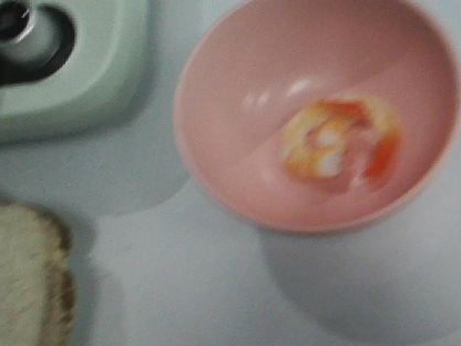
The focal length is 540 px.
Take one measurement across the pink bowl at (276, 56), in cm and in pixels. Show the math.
Physical size ≈ 13.1 cm
Edges: (174, 115), (457, 115)
Apparent size = 457 - 174 = 283 px
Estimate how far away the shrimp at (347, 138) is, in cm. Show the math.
Physical size ≈ 6.3 cm
Edges: (281, 141), (399, 137)
Apparent size = sqrt((399 - 281)^2 + (141 - 137)^2) = 118 px
Distance = focal length * physical size / apparent size = 540 * 6.3 / 118 = 28.8 cm
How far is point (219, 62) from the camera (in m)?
0.28
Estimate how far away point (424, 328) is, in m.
0.27
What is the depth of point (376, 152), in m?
0.29
